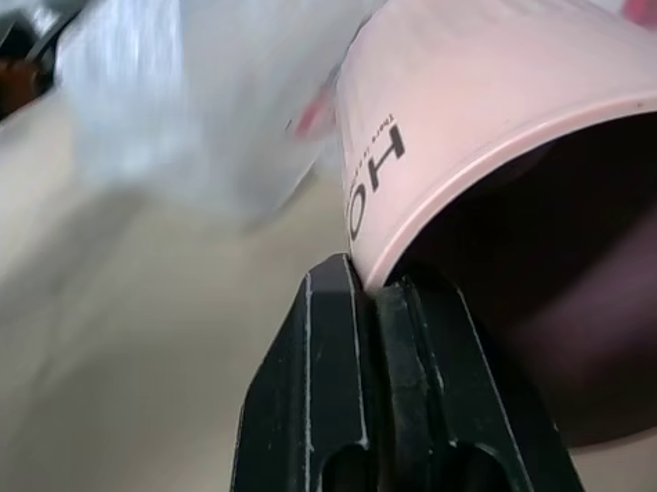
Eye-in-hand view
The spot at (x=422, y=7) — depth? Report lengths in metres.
0.124
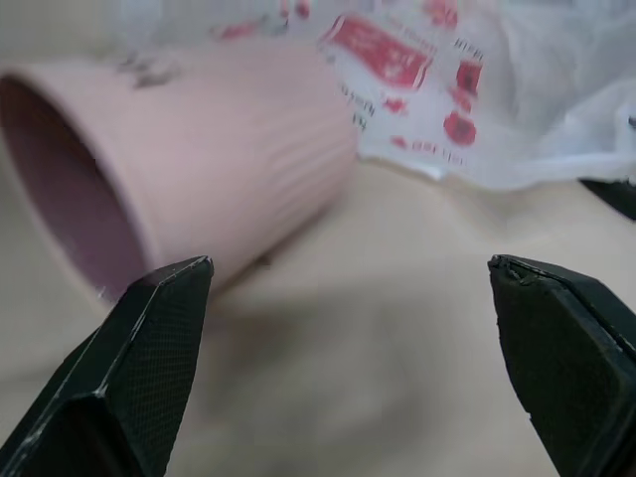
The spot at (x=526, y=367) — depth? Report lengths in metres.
0.082
